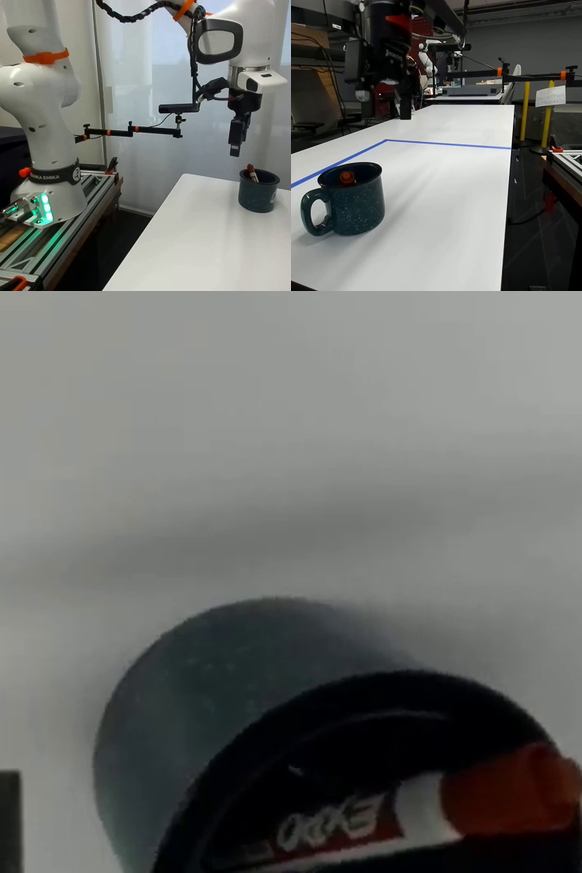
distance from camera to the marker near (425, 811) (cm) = 26.9
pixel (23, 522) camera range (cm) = 31.2
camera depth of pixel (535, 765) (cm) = 25.8
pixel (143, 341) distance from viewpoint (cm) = 31.3
